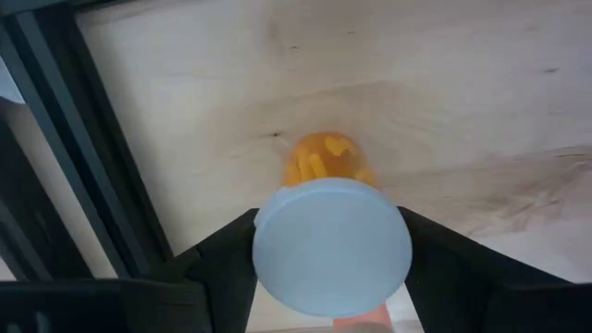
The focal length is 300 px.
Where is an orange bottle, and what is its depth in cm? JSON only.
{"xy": [324, 161], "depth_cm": 12.5}
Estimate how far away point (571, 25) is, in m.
0.117
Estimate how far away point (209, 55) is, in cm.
12.7
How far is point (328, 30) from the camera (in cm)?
12.2
